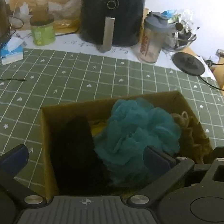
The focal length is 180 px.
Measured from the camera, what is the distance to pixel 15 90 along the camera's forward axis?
18.73 inches

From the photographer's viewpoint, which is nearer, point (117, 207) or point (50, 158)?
point (117, 207)

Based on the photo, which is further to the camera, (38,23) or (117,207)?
(38,23)

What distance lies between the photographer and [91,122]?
30.9 centimetres

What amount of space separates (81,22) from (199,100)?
51.4cm

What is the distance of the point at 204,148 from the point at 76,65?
47.0 centimetres

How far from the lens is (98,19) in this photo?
57.0 cm

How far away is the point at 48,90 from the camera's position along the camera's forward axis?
0.491m

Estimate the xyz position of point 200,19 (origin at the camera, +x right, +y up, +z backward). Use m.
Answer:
(0.514, 0.502, -0.822)

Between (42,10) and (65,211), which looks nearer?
(65,211)

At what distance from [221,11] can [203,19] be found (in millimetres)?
125

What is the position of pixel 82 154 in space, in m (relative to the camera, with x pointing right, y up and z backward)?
(-0.037, -0.057, -0.231)

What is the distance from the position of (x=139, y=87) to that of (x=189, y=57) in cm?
29.1

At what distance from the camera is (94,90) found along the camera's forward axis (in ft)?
1.689

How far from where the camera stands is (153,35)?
0.530m

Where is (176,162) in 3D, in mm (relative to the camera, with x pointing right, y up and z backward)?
(37, -28, -94)

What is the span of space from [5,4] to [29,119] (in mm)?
510

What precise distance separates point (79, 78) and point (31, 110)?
0.589 feet

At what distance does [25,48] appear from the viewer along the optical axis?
2.003 feet

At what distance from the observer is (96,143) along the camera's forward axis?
24.2cm

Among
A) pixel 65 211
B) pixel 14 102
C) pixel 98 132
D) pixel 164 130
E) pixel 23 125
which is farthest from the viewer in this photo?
pixel 14 102

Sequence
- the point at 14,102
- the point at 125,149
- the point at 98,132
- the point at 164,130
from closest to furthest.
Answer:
1. the point at 125,149
2. the point at 164,130
3. the point at 98,132
4. the point at 14,102

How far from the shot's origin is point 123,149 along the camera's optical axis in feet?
0.698
